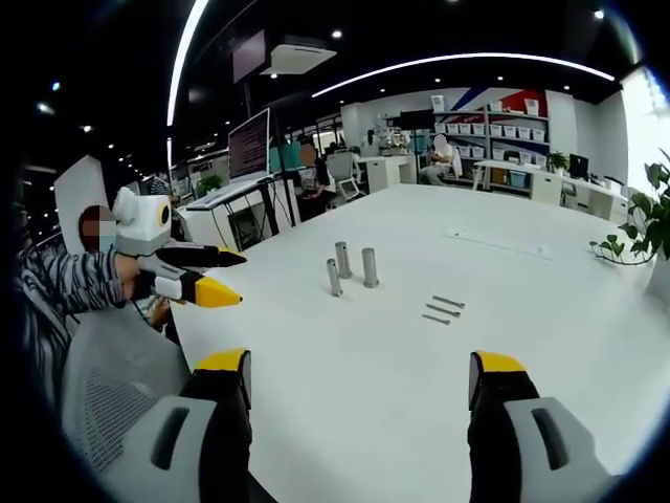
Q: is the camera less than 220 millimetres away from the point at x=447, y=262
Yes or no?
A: no
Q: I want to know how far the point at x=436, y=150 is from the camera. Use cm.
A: Estimated at 406.1 centimetres.
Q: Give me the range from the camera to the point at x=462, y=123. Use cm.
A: It's roughly 409.8 centimetres from the lens.
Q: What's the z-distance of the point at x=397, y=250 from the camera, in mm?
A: It's about 470 millimetres away.
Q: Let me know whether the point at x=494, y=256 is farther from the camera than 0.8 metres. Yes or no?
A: no
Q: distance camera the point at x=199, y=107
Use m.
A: Maybe 2.978 metres.
